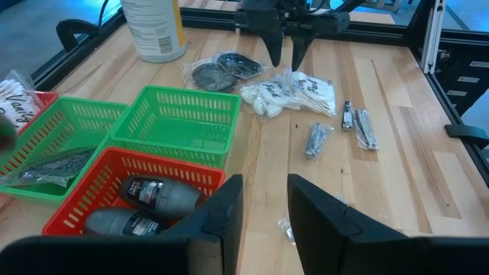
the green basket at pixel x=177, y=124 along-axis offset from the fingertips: 28.9 cm
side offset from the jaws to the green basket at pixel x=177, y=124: left 12.2 cm
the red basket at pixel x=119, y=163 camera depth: 30.7 cm
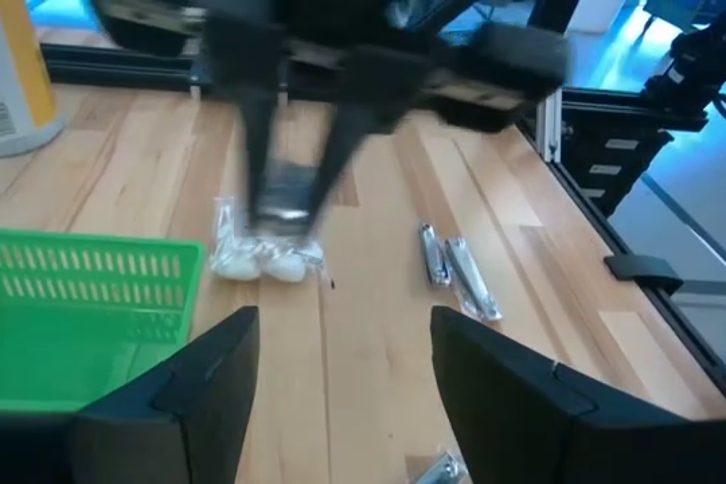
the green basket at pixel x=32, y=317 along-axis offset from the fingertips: 15.5 cm
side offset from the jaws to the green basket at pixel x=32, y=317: left 19.5 cm
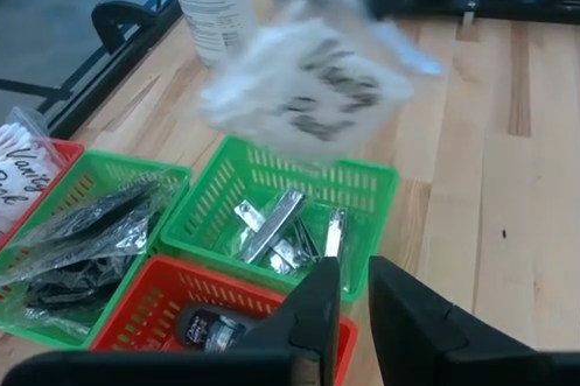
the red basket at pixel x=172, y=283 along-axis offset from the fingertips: 14.0 cm
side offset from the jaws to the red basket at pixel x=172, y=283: left 12.0 cm
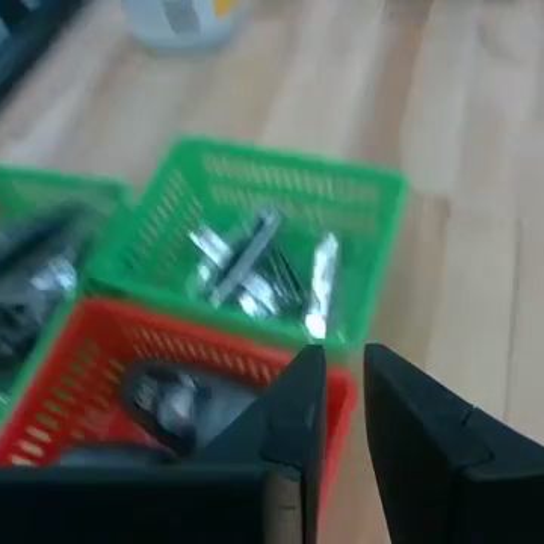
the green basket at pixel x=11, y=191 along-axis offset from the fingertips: 23.0 cm
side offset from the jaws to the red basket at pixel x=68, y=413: left 13.5 cm
